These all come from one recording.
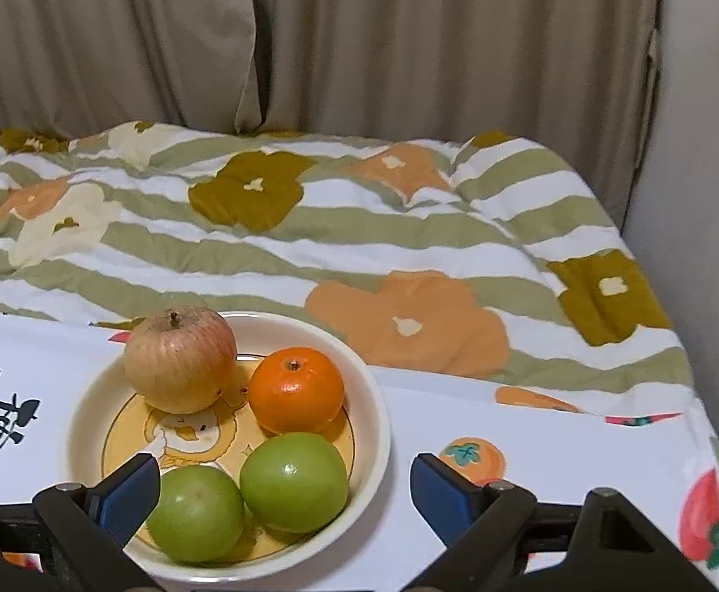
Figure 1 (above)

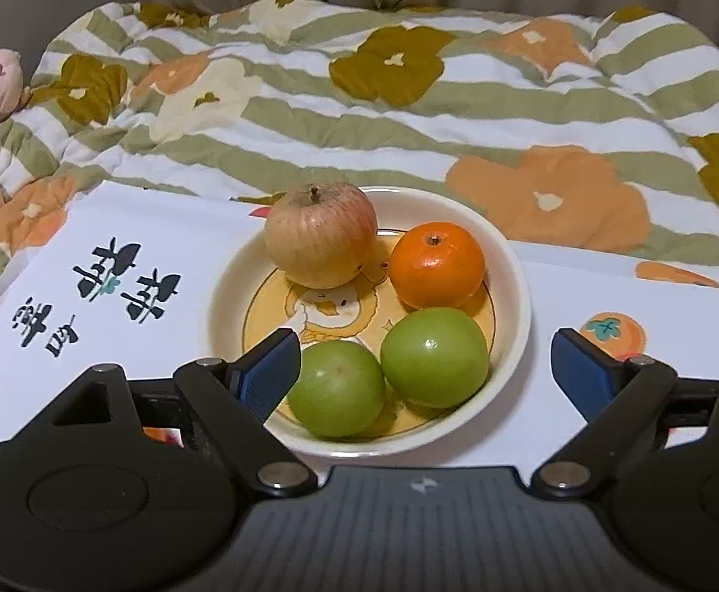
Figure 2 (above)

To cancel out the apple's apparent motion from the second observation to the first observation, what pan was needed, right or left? Left
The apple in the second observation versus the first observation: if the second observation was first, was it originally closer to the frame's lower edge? No
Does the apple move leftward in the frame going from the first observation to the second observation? No
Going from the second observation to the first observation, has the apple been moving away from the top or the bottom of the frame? The top
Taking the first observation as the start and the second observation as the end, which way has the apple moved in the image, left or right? Right
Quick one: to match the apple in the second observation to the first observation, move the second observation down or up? Down
